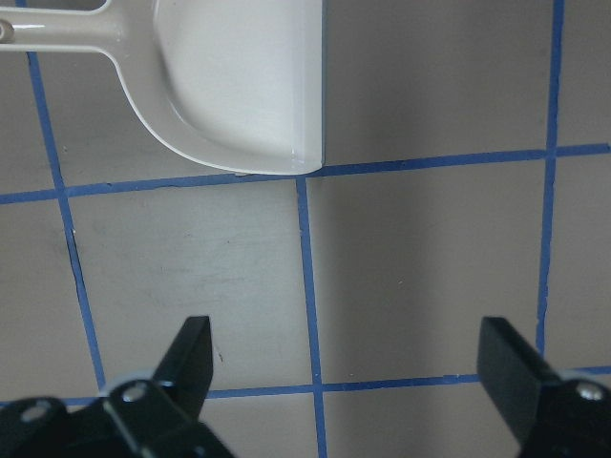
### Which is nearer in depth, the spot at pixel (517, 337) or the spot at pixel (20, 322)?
the spot at pixel (517, 337)

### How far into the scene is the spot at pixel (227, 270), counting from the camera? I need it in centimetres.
~45.0 centimetres

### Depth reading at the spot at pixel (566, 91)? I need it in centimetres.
~42.0 centimetres

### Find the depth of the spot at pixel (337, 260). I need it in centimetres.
~44.6 centimetres

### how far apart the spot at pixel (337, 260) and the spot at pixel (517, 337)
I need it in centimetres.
~32.1 centimetres

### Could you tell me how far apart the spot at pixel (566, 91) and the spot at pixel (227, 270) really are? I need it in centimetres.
~37.3 centimetres

